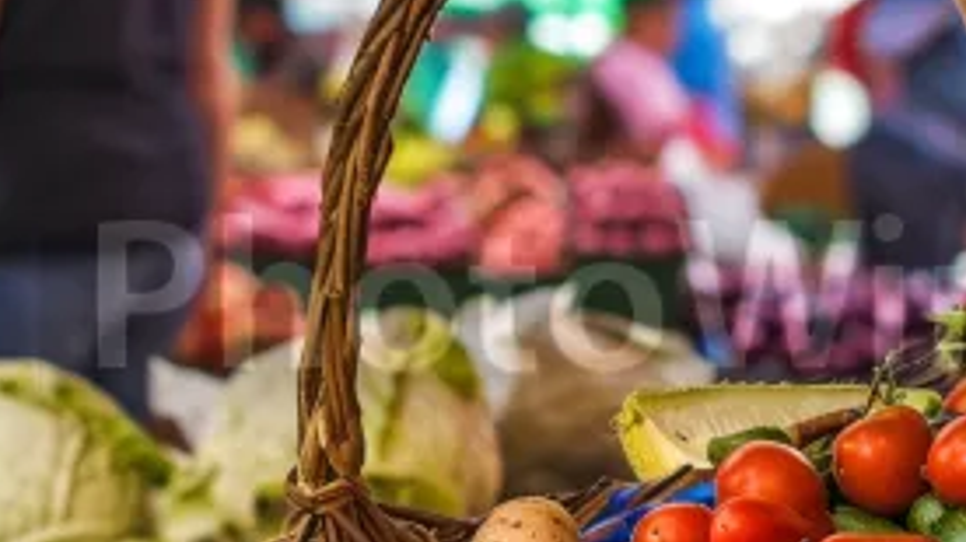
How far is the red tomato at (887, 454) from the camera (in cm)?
236.9
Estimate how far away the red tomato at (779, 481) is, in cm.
234.0
